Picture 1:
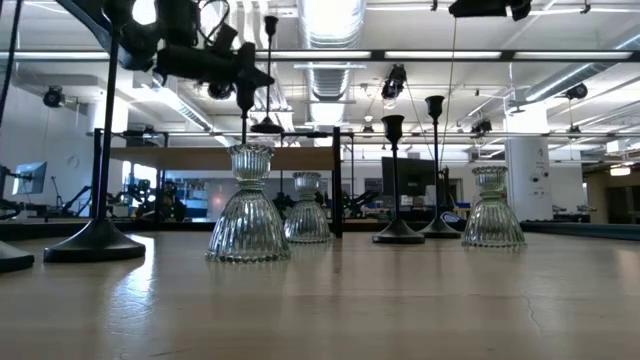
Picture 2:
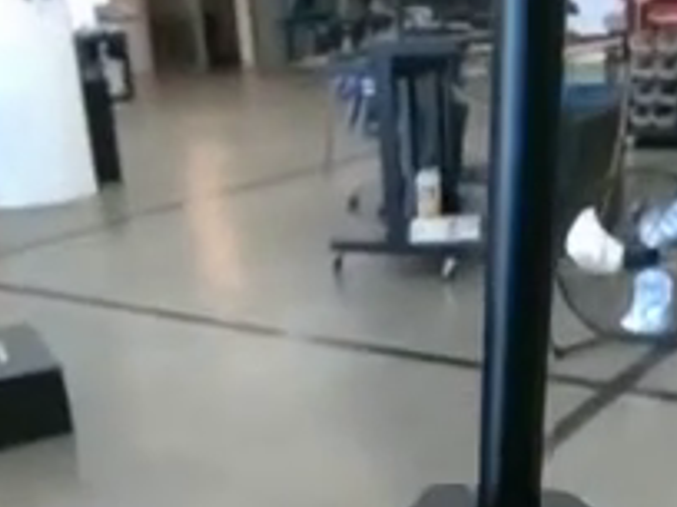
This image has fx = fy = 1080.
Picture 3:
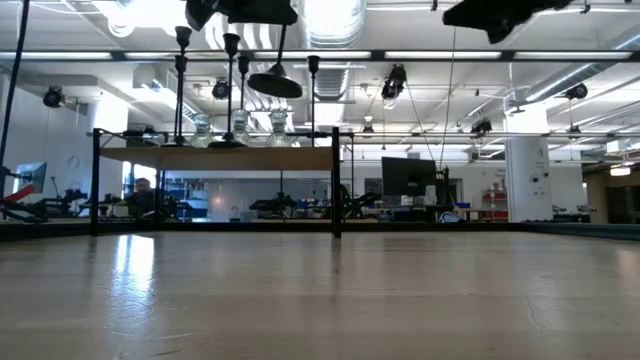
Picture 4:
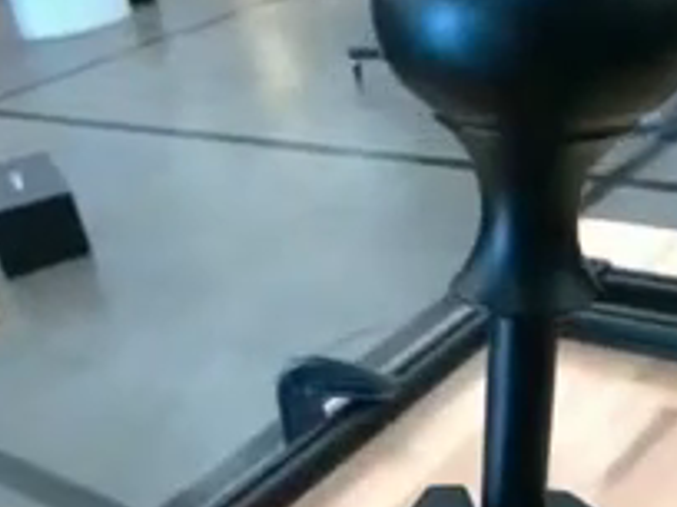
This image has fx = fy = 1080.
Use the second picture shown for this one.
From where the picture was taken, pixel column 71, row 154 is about 20 feet away.
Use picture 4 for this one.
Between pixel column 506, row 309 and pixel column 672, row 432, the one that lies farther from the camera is pixel column 672, row 432.
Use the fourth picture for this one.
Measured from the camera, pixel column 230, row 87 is 16 feet away.
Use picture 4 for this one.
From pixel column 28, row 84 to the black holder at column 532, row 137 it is 18 feet.
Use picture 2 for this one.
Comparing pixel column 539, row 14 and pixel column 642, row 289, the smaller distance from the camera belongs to pixel column 539, row 14.
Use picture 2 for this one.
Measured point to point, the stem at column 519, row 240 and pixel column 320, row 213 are 17 feet apart.
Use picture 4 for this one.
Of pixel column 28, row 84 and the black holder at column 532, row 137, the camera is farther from pixel column 28, row 84.
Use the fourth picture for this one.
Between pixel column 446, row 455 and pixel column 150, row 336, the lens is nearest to pixel column 446, row 455.
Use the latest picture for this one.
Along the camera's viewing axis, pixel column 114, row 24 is 21 feet out.
